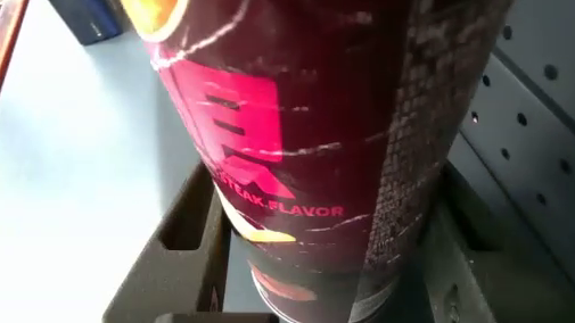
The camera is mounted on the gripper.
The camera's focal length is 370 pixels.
How distant is the surface at (x=59, y=77) from the surface at (x=32, y=258)? (in metres) Answer in a sentence.
The distance of the surface at (x=32, y=258) from the surface at (x=59, y=77) is about 0.145 m.

Tell me the distance between the camera and the surface at (x=93, y=39). (in metres) Answer in a sentence.
The surface at (x=93, y=39) has a depth from the camera of 0.296 m.

How far is the surface at (x=39, y=159) from where the picture was taken? (in metres) Answer in a sentence.
The surface at (x=39, y=159) sits 0.241 m from the camera.

Looking at this photo, is the surface at (x=237, y=297) or the surface at (x=519, y=108) farther from where the picture was taken? Answer in a sentence.
In this photo, of the surface at (x=237, y=297) and the surface at (x=519, y=108), the more distant one is the surface at (x=237, y=297).

How far does the camera sit from the surface at (x=16, y=233)? (in metres) Answer in a sentence.
Looking through the camera, the surface at (x=16, y=233) is about 0.213 m away.

